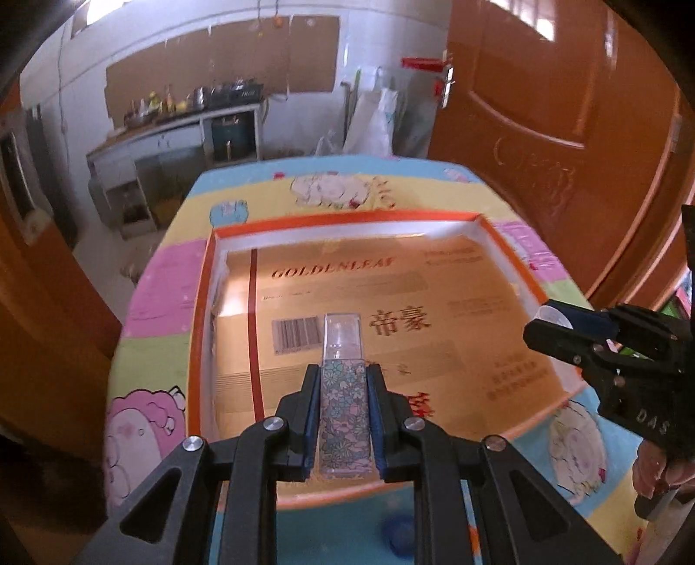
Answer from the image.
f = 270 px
The point at (527, 312) sits 22.0 cm from the camera.
The point at (537, 386) is at a depth of 17.4 cm.
The distance from the camera to the point at (302, 89) exceeds that to the point at (325, 392) by 131.3 cm.
The point at (122, 272) lies at a distance from the point at (537, 386) of about 140.1 cm.
The camera sees the point at (122, 272) at a depth of 89.7 cm.
Between the point at (307, 526) and the point at (300, 374), the one more in the foreground is the point at (307, 526).
From the point at (307, 526) to the point at (527, 312) it is 25.8 cm.
The straight-line distance between the point at (302, 89) and the point at (325, 392) is 205.1 cm.
